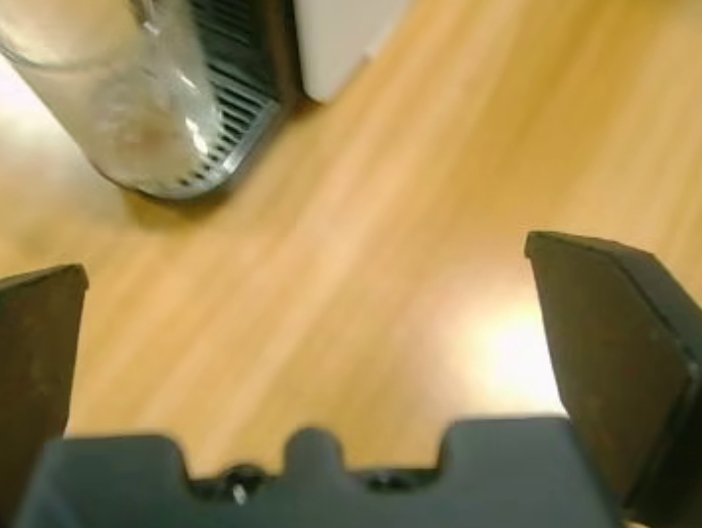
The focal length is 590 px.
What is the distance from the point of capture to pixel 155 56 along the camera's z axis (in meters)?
0.22

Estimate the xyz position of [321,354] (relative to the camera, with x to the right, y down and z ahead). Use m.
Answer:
(-0.014, 0.042, 0.265)

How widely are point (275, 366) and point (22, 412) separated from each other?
0.18 metres

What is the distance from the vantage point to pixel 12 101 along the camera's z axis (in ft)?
1.08

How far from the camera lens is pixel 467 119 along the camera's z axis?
317 mm

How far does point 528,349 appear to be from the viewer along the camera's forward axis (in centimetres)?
26.5

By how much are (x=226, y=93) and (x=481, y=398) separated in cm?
19.0

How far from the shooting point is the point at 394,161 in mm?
307

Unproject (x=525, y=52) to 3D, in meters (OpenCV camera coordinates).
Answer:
(0.093, -0.114, 0.334)

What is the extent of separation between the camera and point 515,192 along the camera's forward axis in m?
0.30

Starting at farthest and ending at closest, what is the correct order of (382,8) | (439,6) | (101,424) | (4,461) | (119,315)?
(439,6) > (382,8) > (119,315) > (101,424) > (4,461)

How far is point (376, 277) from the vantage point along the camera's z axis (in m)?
0.28

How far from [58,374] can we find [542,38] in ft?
1.04

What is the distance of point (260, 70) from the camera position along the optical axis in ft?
0.93

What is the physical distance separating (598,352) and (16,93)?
34.7cm

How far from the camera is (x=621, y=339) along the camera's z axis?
0.09 meters

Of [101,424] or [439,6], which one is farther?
[439,6]

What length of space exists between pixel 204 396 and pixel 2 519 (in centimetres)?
18.1

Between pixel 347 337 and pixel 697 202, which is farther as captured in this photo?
pixel 697 202

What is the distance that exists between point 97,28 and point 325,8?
0.336ft

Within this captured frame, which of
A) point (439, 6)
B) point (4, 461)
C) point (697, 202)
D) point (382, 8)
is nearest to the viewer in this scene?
point (4, 461)

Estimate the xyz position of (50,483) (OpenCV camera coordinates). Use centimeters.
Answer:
(-2.8, 2.0, 5.1)

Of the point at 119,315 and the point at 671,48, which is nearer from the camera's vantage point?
the point at 119,315
